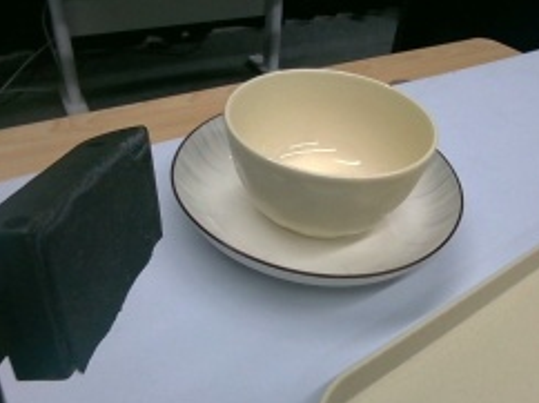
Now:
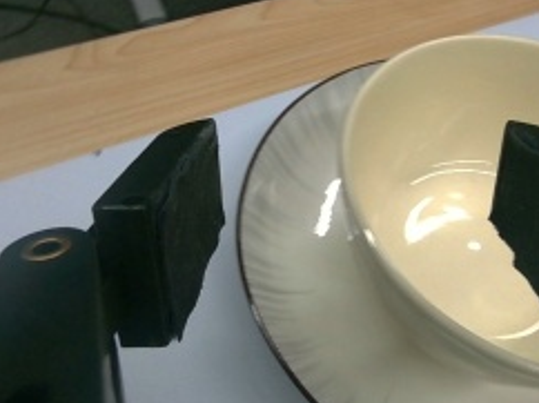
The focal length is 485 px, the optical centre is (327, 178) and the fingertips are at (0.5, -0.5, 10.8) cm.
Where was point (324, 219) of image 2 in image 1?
[225, 184]
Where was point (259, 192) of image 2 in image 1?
[184, 162]
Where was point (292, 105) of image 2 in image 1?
[205, 123]
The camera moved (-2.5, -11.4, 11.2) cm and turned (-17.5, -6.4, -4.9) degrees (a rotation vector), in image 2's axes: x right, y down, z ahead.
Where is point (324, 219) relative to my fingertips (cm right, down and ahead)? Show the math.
In image 1: (225, 184)
Lens distortion: small
With the camera's turn undone = (225, 184) rotated by (17.5, 6.4, 4.9) degrees = (284, 26)
Disparity in y = 26 - 219 = -193 px
Pixels from centre = 26 - 178 = -152 px
Depth = (focal length · move down - pixels from centre · move ahead) / disparity = (485 · (-11.4) - (-152) · 11.2) / (-193) = (-5529 - (-1702.4)) / (-193) = -3826.6 / (-193) = 19.8 cm
Right of the camera = (x - centre x) · depth / focal length = (324 - 327) · 19.8 / 485 = -0.1 cm
Down from the camera = (y - centre y) · depth / focal length = (219 - 178) · 19.8 / 485 = 1.7 cm
Offset = (right, down, depth) - fingertips = (-0.1, 1.7, 19.8) - (0.5, -0.5, 10.8) = (-0.6, 2.2, 9.0) cm
Would the fingertips close on that exact spot? no
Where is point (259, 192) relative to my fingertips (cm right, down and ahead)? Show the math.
In image 1: (184, 162)
Lens distortion: small
With the camera's turn undone = (184, 162) rotated by (17.5, 6.4, 4.9) degrees = (243, -1)
Disparity in y = -1 - 192 = -193 px
Pixels from centre = -1 - 178 = -179 px
Depth = (focal length · move down - pixels from centre · move ahead) / disparity = (485 · (-11.4) - (-179) · 11.2) / (-193) = (-5529 - (-2004.8)) / (-193) = -3524.2 / (-193) = 18.3 cm
Right of the camera = (x - centre x) · depth / focal length = (259 - 327) · 18.3 / 485 = -2.6 cm
Down from the camera = (y - centre y) · depth / focal length = (192 - 178) · 18.3 / 485 = 0.5 cm
Offset = (right, down, depth) - fingertips = (-2.6, 0.5, 18.3) - (0.5, -0.5, 10.8) = (-3.1, 1.0, 7.5) cm
Would the fingertips close on that exact spot? no
